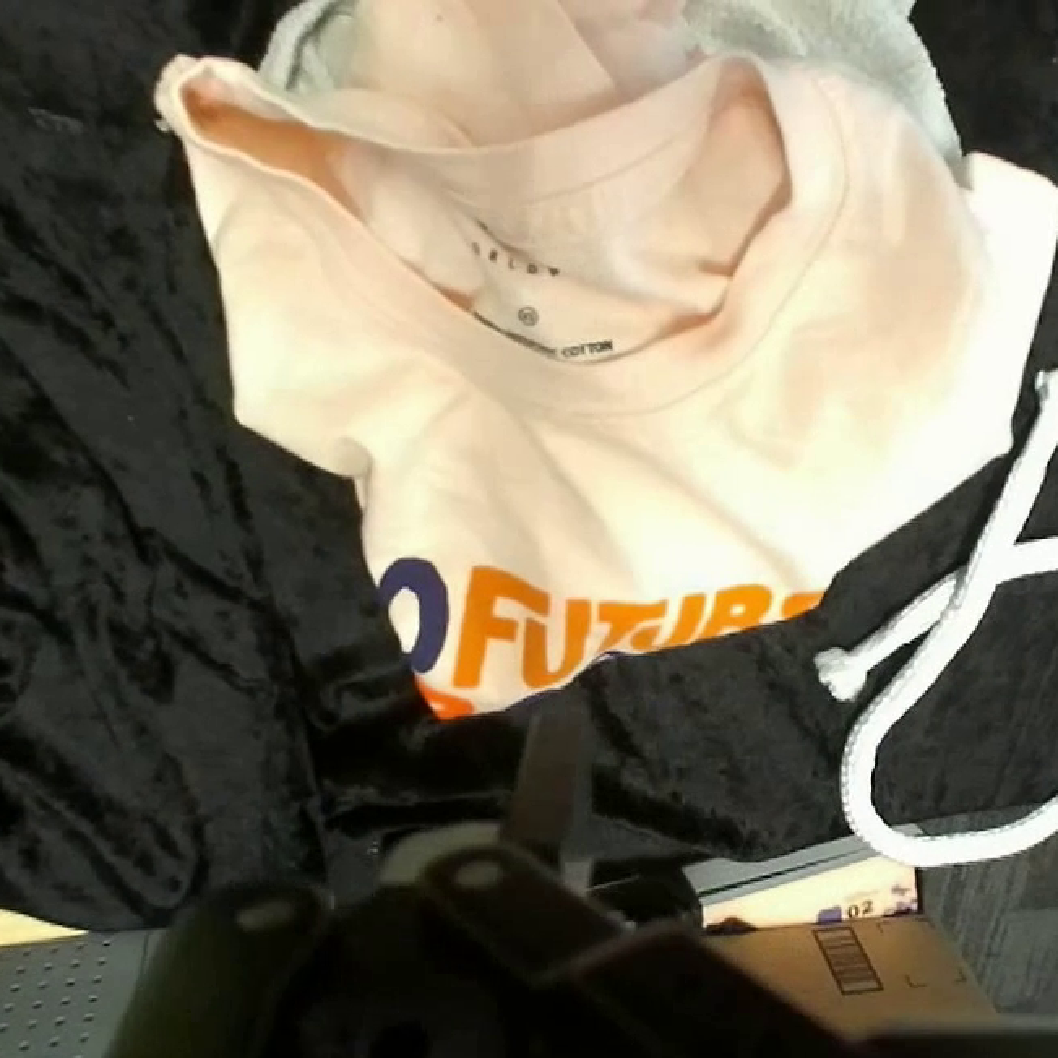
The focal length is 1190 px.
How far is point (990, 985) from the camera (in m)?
2.099
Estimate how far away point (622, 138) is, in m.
0.269
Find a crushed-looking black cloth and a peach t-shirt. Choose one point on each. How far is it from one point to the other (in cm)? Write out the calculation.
Crushed-looking black cloth: at (4, 455), depth ~ 38.6 cm
Peach t-shirt: at (620, 438), depth ~ 32.4 cm
Difference across the image ~ 20.3 cm
Depth difference = 38.6 - 32.4 = 6.2 cm
Total distance = sqrt(difference across the image**2 + depth difference**2) = sqrt(20.3**2 + 6.2**2) = 21.2 cm
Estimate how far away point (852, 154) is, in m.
0.289
